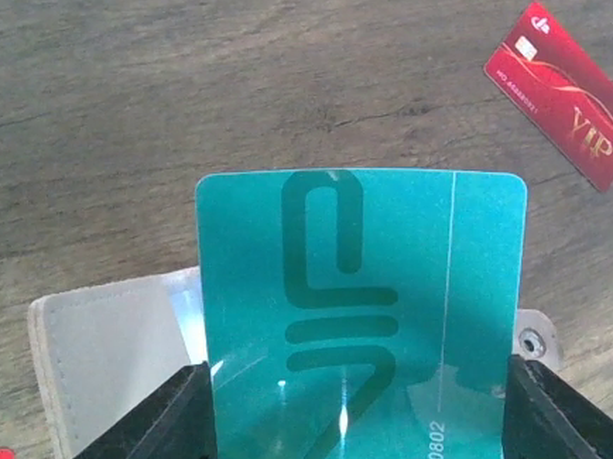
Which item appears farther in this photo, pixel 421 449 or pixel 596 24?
pixel 596 24

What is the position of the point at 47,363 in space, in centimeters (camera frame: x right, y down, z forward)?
(-4.8, 2.5, 11.0)

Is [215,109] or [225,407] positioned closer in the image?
[225,407]

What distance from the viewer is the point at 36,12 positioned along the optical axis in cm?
18.3

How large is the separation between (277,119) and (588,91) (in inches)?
6.32

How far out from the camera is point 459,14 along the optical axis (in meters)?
0.238

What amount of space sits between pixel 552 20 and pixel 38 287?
0.811ft

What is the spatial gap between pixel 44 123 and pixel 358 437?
5.54 inches

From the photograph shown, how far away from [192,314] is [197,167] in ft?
0.165

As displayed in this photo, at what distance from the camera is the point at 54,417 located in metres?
0.110

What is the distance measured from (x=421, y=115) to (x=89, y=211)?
0.428ft

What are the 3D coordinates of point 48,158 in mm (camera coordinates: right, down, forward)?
(-80, -22, 179)

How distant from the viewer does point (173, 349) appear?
159 mm

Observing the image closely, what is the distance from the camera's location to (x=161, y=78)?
19.3cm

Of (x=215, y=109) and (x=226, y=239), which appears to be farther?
(x=215, y=109)

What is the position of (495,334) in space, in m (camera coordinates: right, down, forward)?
(0.032, 0.018, 0.094)

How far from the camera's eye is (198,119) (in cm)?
19.5

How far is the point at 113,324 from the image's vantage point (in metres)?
0.133

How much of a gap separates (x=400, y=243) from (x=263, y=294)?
24 millimetres

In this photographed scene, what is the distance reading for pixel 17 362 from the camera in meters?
0.171

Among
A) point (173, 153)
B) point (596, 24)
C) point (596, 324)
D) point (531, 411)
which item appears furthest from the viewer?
point (596, 24)

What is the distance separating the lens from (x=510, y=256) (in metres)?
0.090

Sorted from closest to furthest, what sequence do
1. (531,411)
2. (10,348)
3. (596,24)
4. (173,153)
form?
(531,411), (10,348), (173,153), (596,24)
